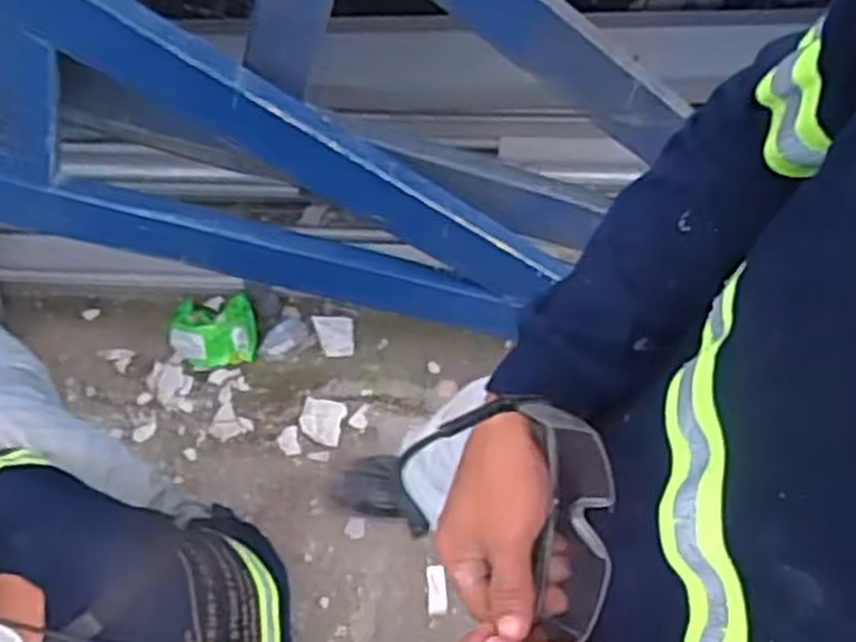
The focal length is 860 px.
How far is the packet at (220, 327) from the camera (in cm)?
154.1
